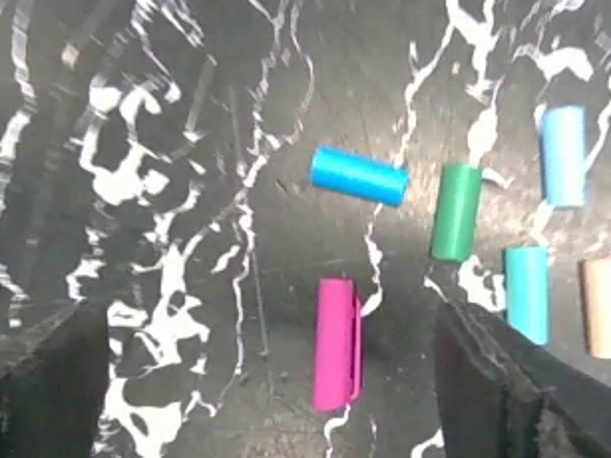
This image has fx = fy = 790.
Q1. How far is the spot at column 422, row 329 from where the picture was taken in centimeters?
A1. 25.3 centimeters

Q2. What's the depth of the spot at column 363, row 34 in this frame in centimeters?
A2. 25.7 centimeters

Q3. please estimate depth for the spot at column 385, row 172
(Unit: centimeters)
A3. 24.7 centimeters

Q4. Going by depth from the camera, is the spot at column 508, row 397 the nearer one relative to the spot at column 241, row 281? (yes/no)
A4. Yes

